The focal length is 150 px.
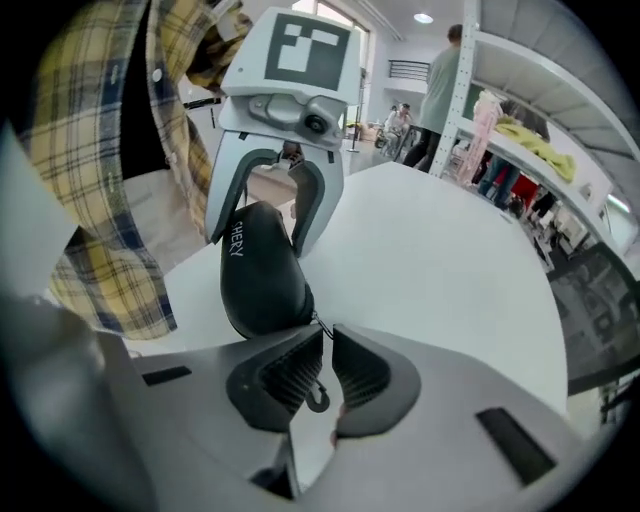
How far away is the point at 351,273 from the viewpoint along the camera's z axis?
0.183 m

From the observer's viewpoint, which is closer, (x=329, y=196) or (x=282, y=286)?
(x=282, y=286)

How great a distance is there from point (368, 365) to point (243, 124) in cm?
18.4

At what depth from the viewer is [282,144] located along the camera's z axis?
11.1 cm

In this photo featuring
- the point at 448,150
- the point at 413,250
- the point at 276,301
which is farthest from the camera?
the point at 448,150

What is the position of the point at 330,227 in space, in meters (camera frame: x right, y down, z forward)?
(0.011, -0.038, 0.246)

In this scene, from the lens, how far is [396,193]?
0.353m

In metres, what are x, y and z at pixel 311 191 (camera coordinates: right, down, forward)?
(-0.013, -0.061, 0.149)

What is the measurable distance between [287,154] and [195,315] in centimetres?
20.1

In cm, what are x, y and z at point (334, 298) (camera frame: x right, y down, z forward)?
(1.2, 5.2, 15.9)

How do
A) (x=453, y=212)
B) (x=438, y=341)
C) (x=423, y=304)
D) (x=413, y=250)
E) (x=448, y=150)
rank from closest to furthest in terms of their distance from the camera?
(x=438, y=341), (x=423, y=304), (x=413, y=250), (x=453, y=212), (x=448, y=150)

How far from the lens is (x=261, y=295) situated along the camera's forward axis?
0.319ft

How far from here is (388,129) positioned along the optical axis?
2452 mm

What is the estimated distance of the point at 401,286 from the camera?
169 mm

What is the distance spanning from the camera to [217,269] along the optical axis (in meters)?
0.173

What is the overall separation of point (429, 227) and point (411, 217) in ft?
0.135

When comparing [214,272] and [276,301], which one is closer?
[276,301]

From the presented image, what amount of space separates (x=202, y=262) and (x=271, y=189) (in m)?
2.023

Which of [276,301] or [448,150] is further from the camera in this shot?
[448,150]

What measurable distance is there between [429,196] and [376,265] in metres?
0.336

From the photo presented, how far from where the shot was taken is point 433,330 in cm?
12.8

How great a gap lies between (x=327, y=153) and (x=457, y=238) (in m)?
0.287

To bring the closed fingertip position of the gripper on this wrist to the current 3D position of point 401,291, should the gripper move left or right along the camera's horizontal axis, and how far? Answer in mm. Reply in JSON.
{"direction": "right", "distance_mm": 99}

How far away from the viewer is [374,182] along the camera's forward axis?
0.394 m

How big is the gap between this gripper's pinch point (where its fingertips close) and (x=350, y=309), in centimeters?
5.6

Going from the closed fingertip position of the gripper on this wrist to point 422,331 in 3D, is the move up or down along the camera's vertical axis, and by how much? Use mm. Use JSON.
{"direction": "down", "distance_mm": 31}

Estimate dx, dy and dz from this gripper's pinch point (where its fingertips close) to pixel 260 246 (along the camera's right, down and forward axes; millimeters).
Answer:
(-45, -56, 13)
